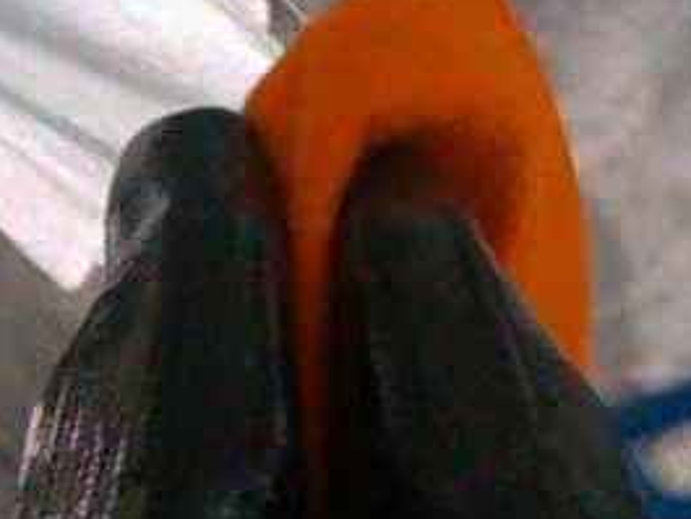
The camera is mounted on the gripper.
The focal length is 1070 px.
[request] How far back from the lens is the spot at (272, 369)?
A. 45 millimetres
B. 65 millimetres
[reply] B.
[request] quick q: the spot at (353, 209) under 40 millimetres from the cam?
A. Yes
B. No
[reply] B.
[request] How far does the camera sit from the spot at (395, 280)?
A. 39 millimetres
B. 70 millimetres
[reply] B.
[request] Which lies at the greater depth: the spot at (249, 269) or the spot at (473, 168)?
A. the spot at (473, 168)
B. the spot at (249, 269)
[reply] A.
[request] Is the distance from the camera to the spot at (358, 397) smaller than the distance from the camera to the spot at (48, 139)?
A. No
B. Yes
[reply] B.
